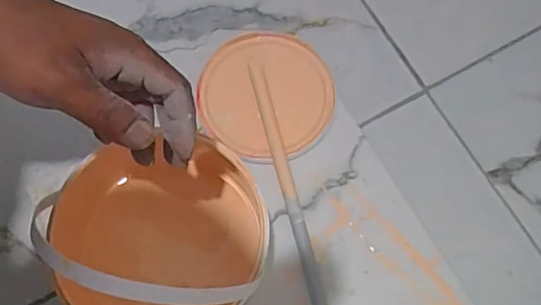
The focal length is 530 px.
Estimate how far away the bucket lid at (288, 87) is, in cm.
67.0
